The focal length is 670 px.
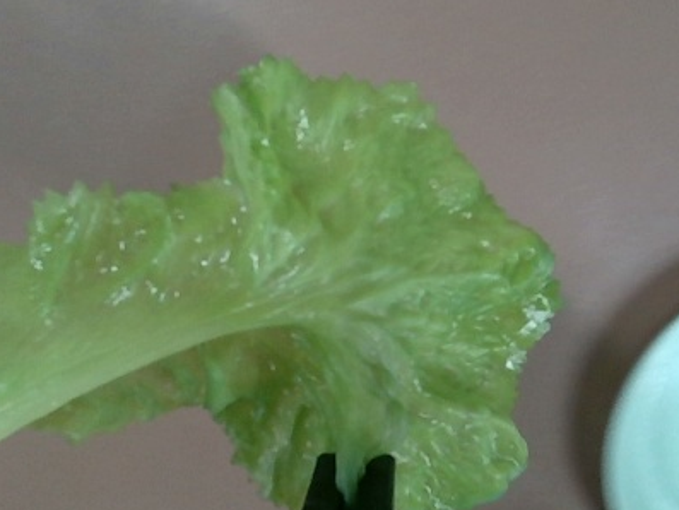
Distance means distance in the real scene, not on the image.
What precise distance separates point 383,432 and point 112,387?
2.48 inches

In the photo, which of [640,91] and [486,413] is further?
[640,91]

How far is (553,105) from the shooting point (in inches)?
12.11

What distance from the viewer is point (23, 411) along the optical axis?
0.13 m

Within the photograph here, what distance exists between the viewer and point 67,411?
0.15 meters

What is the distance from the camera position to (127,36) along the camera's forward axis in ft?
1.02

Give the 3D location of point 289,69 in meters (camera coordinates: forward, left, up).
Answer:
(0.153, 0.011, 0.042)

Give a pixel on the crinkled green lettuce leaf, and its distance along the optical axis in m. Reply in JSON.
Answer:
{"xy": [271, 312], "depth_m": 0.144}

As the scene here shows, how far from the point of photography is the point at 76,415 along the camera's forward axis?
15.6cm

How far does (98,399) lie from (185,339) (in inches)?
1.26

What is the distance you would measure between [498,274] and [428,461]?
0.05m

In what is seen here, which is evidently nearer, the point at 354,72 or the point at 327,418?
the point at 327,418

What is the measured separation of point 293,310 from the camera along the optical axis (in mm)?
146

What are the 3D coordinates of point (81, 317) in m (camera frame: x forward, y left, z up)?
(0.137, 0.051, -0.013)

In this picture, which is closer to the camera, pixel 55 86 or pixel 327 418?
pixel 327 418

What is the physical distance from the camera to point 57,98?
1.041 ft

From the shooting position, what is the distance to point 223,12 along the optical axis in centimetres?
30.7

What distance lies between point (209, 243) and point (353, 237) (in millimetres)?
31
